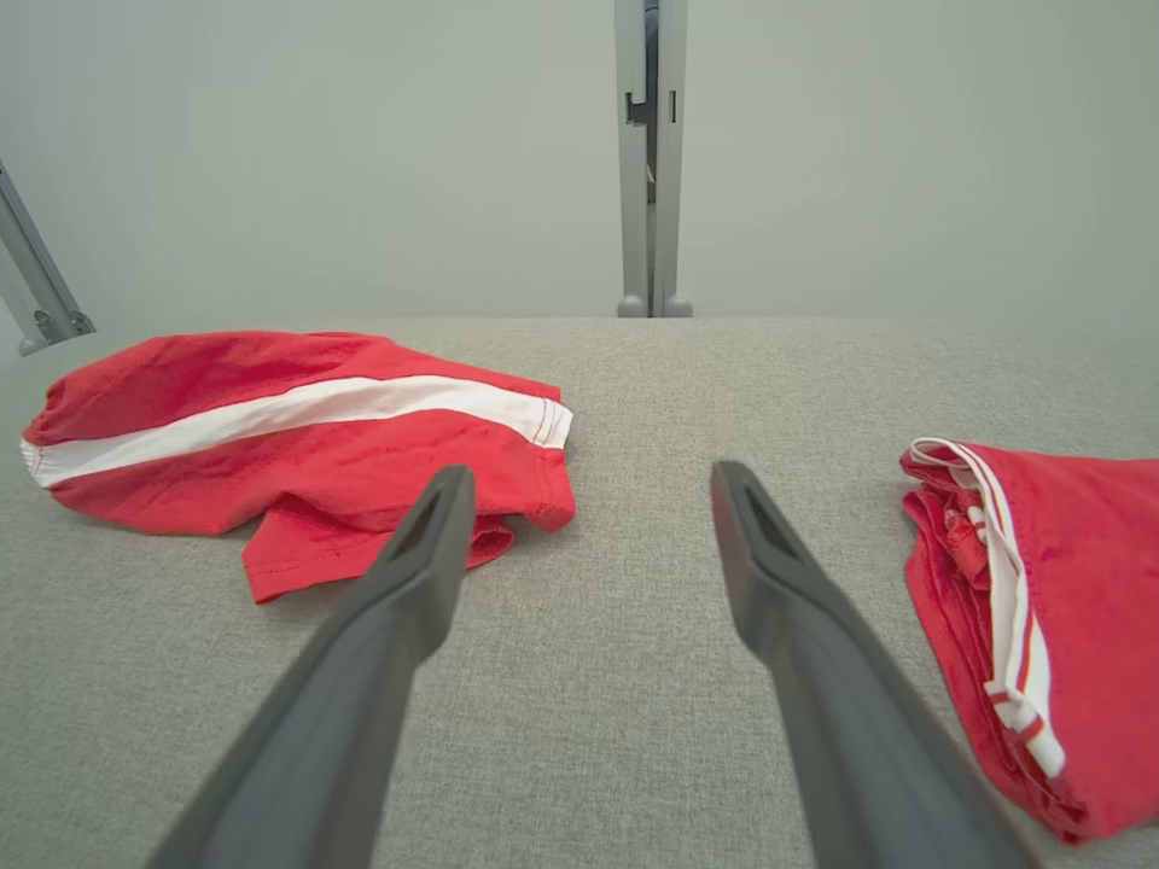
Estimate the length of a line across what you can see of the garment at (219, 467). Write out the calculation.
True span ≈ 29.5 cm
Opposite edges: (31, 473), (564, 458)
Span in the image = √((564 − 31)² + (473 − 458)²) = 533 px
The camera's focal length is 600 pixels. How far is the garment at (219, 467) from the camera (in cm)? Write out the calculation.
Depth = focal length × true span ÷ span in the image = 600 × 29.5 ÷ 533 = 33.2 cm
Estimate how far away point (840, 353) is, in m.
0.440
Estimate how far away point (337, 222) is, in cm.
89.5
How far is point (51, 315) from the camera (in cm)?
99.8
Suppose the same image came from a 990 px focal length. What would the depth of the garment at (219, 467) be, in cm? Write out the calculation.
Depth = focal length × true span ÷ span in the image = 990 × 29.5 ÷ 533 = 54.8 cm
